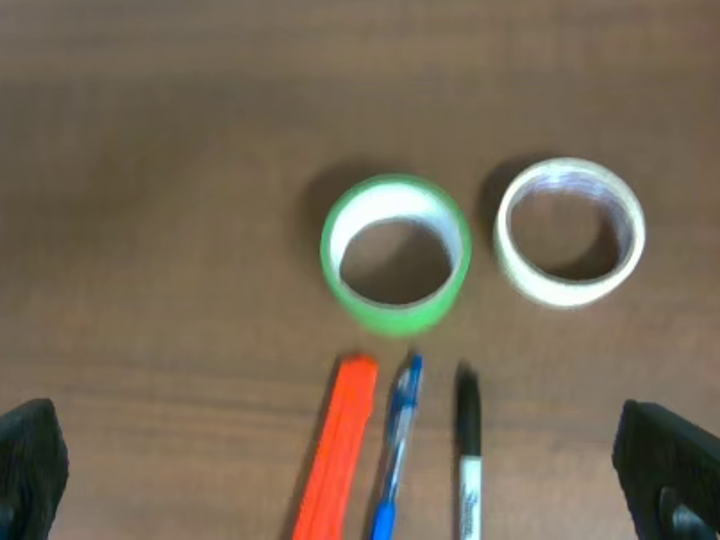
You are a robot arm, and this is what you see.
The tape roll at (395, 197) is located 11.3 inches from the end effector's fingertips.
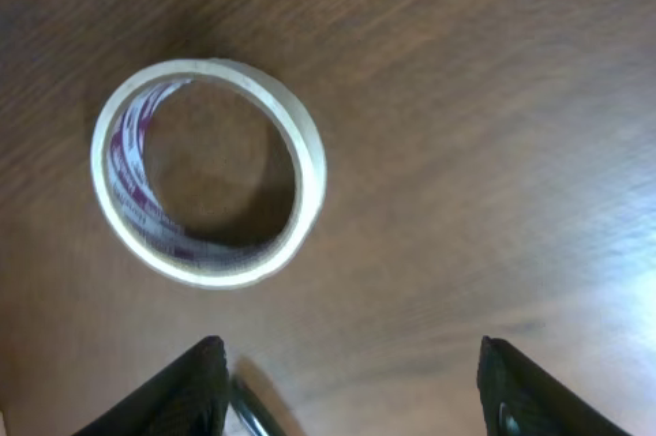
The tape roll at (206, 265) is located 4.5 inches from the end effector's fingertips.
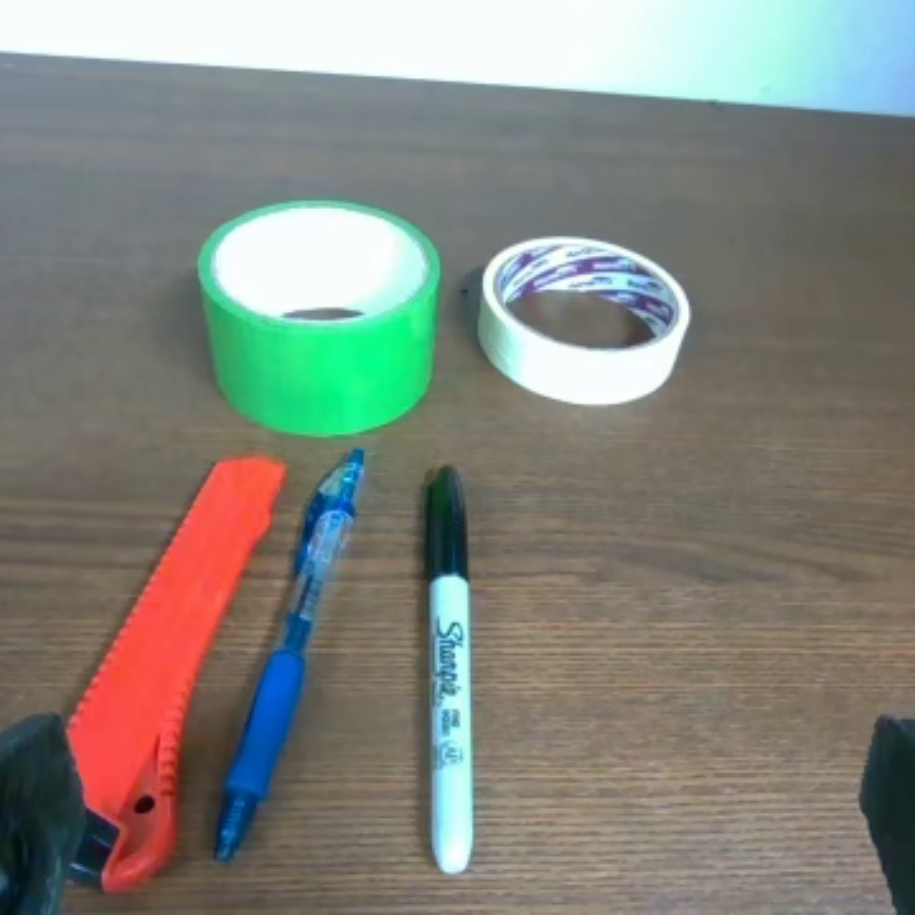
The tape roll at (318, 268) is located 11.6 inches from the end effector's fingertips.
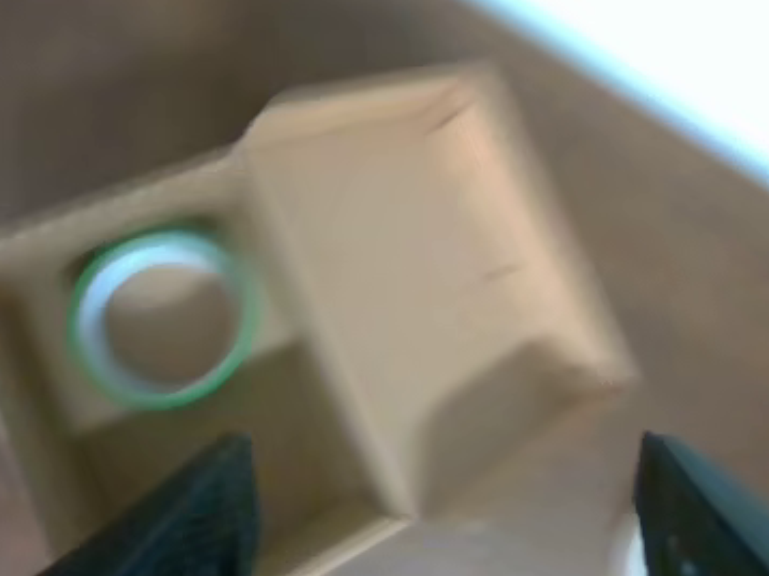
The tape roll at (164, 248) is located 13.6 inches from the end effector's fingertips.
